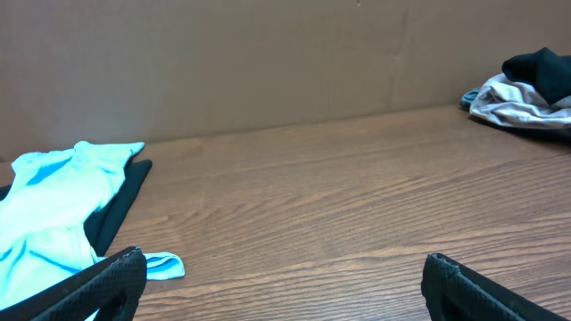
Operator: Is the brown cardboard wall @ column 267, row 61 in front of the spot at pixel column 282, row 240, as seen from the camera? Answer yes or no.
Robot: no
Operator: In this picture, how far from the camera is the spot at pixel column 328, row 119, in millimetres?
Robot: 644
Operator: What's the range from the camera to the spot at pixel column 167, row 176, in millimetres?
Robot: 478
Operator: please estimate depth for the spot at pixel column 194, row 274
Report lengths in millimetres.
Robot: 302
